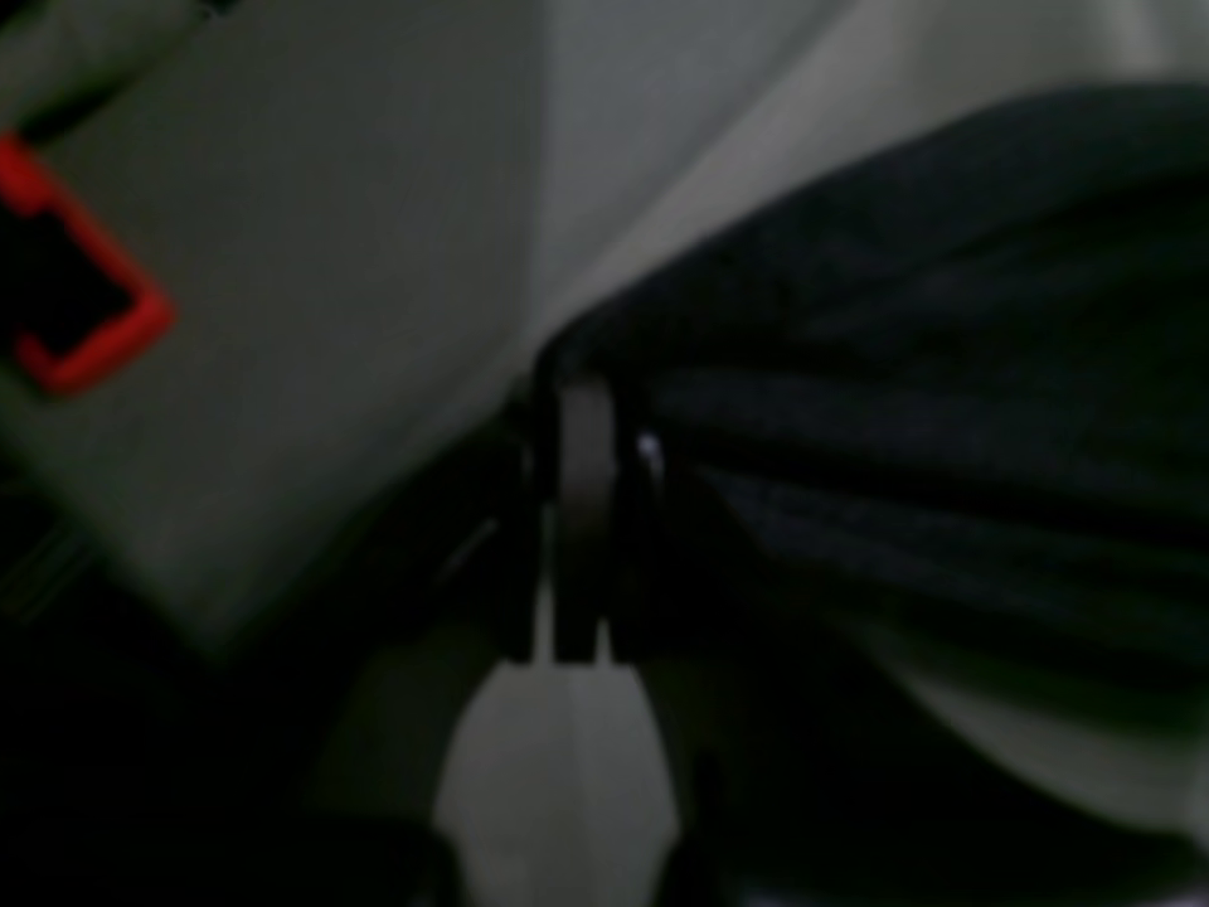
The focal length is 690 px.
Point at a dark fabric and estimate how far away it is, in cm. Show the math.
Pixel: (986, 369)
Endpoints: (946, 129), (946, 636)
Apparent span = 636 − 129 = 507 px
Physical span ≈ 12.2 cm
Distance from the camera = focal length × physical span ÷ apparent span = 690 × 12.2 ÷ 507 = 16.6 cm
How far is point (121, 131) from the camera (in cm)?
15.9
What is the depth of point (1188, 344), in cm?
16.9
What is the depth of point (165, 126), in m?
0.159
